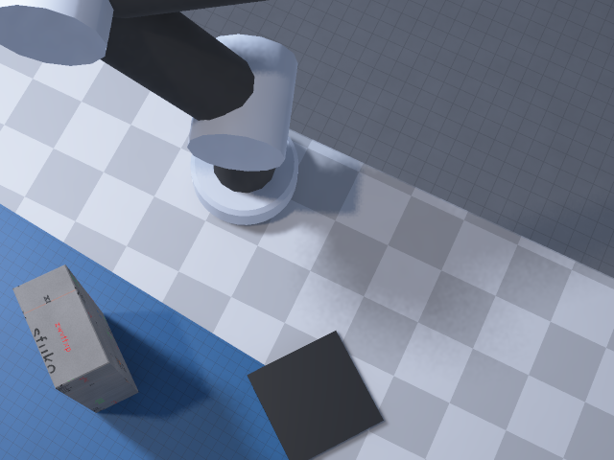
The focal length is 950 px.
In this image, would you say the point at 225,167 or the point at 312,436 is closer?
the point at 225,167

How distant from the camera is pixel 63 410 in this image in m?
0.799

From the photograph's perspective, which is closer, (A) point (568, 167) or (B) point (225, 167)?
(B) point (225, 167)

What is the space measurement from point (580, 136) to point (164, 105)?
40.41 inches

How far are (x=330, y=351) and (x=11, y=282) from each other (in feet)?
0.945

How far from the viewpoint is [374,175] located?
876 millimetres

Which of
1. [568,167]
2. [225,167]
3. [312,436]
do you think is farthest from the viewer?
[568,167]

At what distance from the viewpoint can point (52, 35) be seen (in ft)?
1.811

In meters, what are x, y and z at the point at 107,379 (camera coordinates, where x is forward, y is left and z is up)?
(0.688, 0.146, -0.109)

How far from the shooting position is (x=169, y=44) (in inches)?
23.98

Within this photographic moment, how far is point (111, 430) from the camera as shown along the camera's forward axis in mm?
797

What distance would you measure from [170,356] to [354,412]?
0.166 metres

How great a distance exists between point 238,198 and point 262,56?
0.563 feet

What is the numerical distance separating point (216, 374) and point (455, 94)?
1.028m

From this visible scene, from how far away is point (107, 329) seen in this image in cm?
78.8

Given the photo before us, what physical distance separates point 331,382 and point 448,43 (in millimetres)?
1065

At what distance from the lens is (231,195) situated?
826 millimetres

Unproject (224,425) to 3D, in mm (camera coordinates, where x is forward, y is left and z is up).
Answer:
(803, 70, -166)

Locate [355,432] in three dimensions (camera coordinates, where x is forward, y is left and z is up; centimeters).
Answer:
(80.3, -4.1, -17.2)

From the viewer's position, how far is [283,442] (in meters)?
0.798

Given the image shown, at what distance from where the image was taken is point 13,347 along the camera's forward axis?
81.2 centimetres

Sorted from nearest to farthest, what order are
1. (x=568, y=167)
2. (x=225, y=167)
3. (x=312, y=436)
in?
(x=225, y=167) < (x=312, y=436) < (x=568, y=167)
